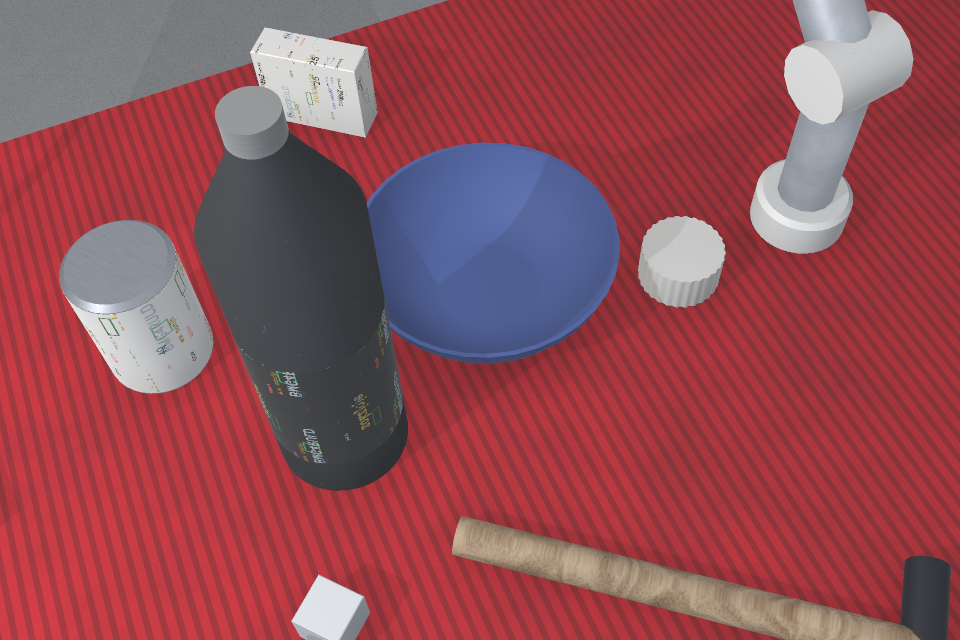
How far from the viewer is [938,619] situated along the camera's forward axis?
63.4 cm

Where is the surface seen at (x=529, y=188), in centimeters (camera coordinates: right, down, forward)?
(3.7, -9.9, 81.6)

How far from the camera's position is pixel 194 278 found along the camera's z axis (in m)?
0.817

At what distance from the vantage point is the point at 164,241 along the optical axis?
698 millimetres

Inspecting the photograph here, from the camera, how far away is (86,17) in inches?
88.00

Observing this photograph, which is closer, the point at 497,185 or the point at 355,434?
the point at 355,434

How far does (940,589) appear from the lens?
644 millimetres

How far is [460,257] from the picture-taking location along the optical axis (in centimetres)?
81.5

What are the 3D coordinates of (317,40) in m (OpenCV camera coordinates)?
(-0.127, -0.219, 0.848)

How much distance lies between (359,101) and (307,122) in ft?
0.207

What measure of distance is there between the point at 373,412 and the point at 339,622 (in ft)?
0.409

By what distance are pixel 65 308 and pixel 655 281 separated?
1.428 ft

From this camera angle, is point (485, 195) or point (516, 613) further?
point (485, 195)

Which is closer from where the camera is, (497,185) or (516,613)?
(516,613)

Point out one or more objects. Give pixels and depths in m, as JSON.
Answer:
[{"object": "box", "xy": [317, 80], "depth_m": 0.848}, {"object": "cap", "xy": [681, 261], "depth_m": 0.772}]

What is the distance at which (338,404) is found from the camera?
0.624m

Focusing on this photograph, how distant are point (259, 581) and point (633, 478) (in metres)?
0.250

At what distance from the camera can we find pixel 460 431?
740 millimetres
